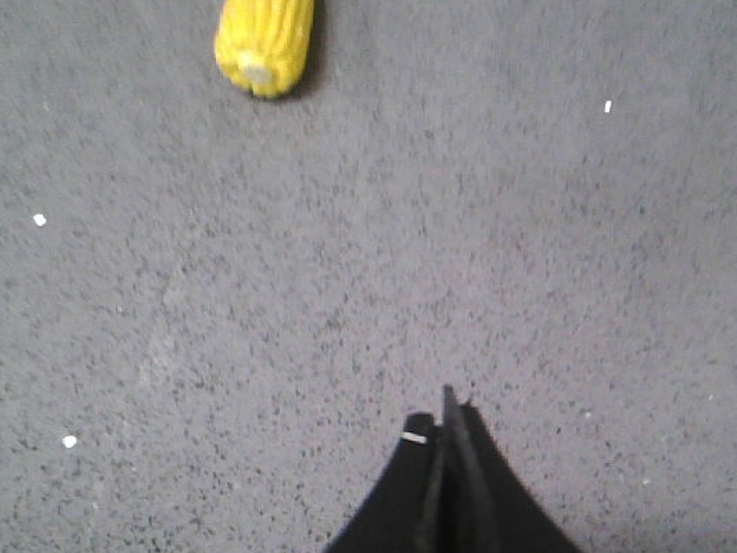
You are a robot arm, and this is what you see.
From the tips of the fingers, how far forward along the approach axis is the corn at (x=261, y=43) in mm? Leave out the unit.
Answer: 306
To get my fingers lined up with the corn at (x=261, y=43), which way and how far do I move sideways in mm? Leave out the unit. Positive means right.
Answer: -102
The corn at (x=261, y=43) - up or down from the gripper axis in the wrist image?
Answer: up
